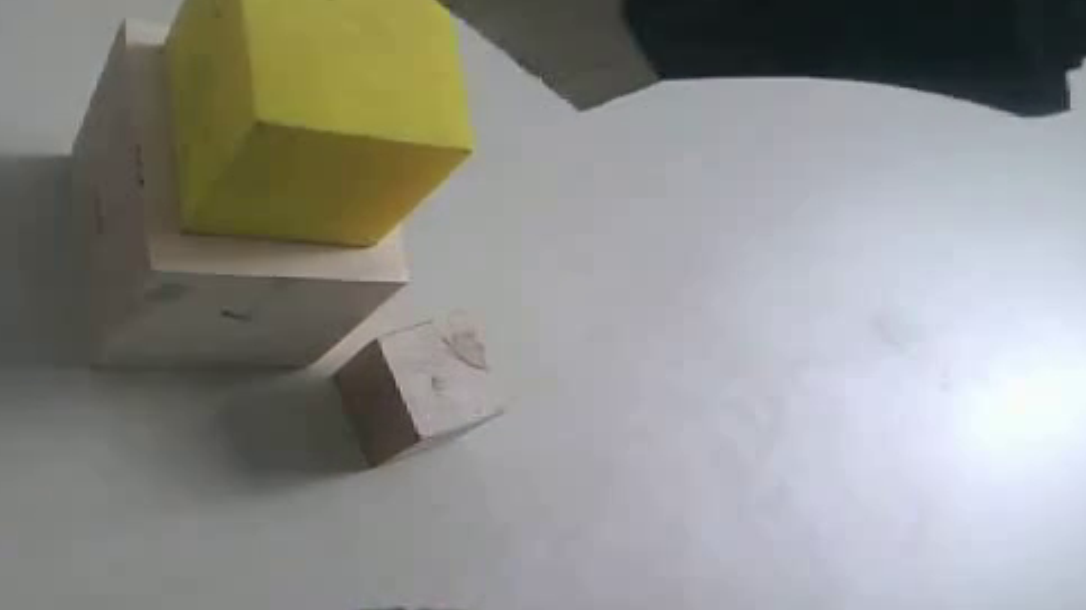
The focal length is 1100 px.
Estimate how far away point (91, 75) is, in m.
0.401
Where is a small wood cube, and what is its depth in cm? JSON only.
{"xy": [417, 388], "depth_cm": 37.7}
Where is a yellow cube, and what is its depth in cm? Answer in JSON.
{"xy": [311, 50], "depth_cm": 27.3}
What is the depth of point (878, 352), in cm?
55.1
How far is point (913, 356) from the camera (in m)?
0.561
